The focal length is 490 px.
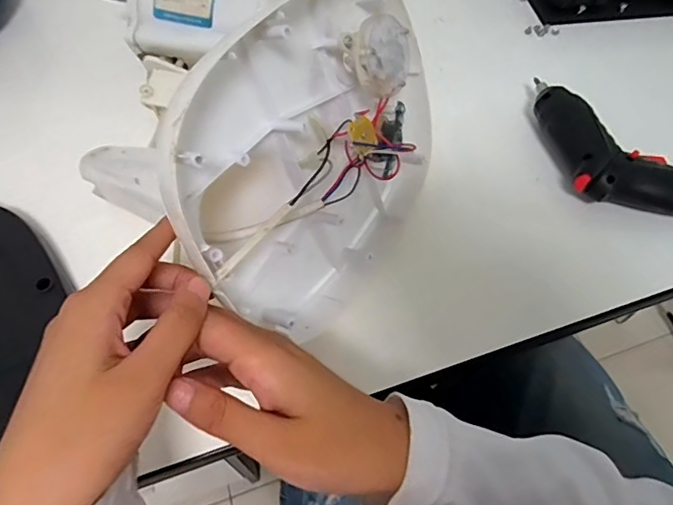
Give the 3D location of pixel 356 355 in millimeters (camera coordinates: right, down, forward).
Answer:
(13, 67, 339)

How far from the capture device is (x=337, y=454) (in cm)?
22.6

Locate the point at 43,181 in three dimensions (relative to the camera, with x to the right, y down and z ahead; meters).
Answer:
(-0.257, -0.064, 0.436)

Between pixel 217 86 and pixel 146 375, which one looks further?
pixel 217 86

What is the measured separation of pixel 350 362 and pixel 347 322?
0.091ft

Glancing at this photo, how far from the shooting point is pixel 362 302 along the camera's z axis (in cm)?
36.0

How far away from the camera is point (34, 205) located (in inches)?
16.27

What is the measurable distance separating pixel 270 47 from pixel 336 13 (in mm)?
66

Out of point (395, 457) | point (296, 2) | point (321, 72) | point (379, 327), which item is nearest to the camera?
point (395, 457)

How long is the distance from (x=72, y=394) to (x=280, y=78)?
0.635 ft

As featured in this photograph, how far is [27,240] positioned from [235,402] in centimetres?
24.3

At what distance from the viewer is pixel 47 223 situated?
15.74 inches

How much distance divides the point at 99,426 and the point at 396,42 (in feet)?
0.867

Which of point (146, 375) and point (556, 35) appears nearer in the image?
point (146, 375)

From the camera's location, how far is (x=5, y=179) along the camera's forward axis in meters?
0.434

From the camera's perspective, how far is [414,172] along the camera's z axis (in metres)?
0.399

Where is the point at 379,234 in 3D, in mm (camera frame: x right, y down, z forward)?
(34, -15, 386)

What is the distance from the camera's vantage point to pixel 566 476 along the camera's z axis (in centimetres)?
25.9

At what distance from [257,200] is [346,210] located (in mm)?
74

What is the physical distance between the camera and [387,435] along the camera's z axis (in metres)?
0.238

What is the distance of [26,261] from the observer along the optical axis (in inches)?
14.20

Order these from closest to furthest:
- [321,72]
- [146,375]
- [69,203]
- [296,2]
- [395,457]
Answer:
[146,375]
[395,457]
[296,2]
[321,72]
[69,203]
